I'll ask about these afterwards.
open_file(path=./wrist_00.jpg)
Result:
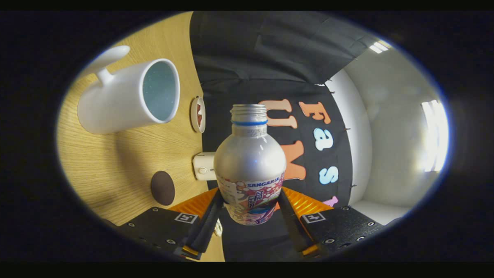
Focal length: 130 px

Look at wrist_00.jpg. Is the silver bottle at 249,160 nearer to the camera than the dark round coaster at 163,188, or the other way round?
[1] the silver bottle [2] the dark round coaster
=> [1]
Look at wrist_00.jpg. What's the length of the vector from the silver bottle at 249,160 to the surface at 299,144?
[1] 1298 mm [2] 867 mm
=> [2]
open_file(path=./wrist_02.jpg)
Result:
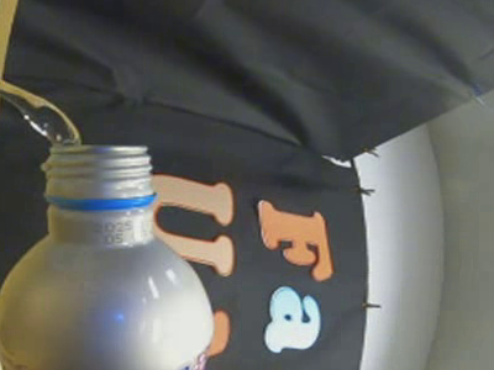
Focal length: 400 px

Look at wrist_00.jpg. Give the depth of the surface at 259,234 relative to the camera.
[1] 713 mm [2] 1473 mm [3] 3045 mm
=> [1]
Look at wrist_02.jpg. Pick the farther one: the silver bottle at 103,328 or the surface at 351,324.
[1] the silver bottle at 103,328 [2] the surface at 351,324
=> [2]
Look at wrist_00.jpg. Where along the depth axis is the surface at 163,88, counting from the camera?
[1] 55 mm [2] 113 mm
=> [2]
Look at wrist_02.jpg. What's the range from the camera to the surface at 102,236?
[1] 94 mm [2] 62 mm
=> [1]
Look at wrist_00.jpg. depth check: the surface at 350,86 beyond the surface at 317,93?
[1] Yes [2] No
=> [1]
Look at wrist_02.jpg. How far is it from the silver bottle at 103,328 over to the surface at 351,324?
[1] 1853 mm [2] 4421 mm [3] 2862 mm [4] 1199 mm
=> [4]
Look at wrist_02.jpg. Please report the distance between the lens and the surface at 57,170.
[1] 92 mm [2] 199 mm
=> [1]
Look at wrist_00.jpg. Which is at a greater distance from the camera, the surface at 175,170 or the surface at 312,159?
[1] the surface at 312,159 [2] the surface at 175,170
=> [1]
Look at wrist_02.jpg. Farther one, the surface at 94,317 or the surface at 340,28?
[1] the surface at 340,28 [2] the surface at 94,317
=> [1]
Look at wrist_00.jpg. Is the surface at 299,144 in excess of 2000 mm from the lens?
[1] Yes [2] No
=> [2]
